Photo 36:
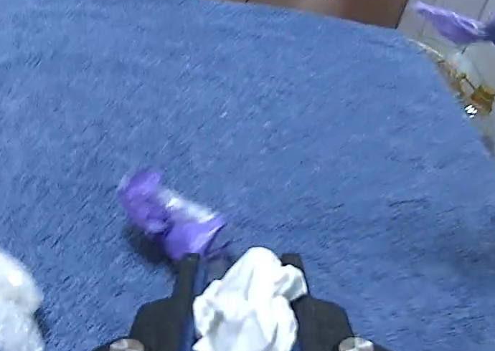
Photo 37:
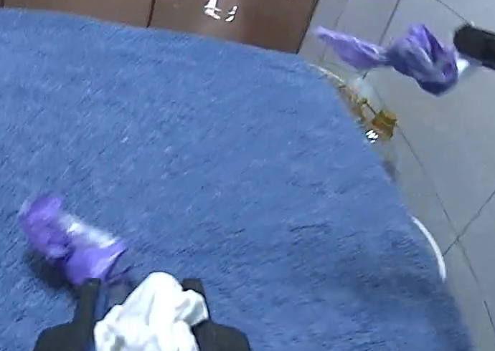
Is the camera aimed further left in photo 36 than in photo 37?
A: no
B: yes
B
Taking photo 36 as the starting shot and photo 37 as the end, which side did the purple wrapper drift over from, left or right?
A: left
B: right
B
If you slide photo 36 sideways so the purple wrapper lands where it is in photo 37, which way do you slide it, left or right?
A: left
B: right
A
